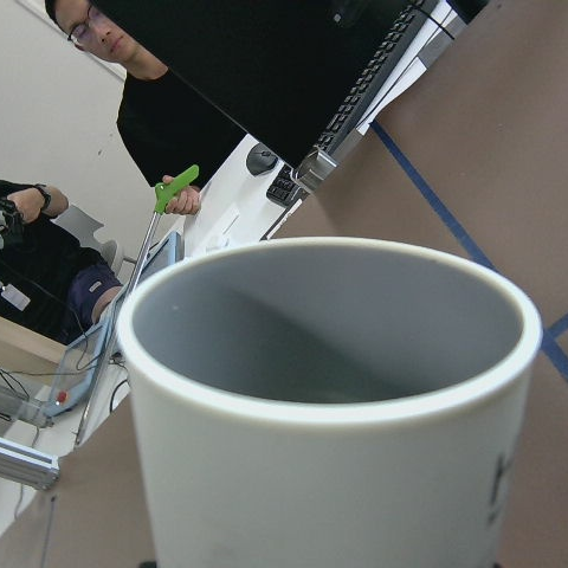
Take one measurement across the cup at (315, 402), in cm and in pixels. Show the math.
Physical size: about 7.3 cm
Endpoints: (131, 402), (524, 402)
Size in pixels = 524 - 131 = 393 px
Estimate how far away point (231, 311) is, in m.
0.144
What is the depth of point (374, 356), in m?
0.151
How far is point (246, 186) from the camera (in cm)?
122.7
